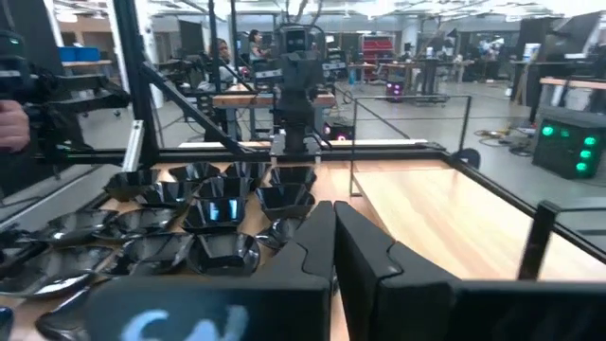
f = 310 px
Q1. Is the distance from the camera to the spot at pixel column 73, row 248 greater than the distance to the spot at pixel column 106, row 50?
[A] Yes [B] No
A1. B

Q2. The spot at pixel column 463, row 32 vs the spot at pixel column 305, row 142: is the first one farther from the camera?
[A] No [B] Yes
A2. B

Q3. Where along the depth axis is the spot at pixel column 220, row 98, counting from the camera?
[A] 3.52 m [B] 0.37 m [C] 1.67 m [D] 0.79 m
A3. C

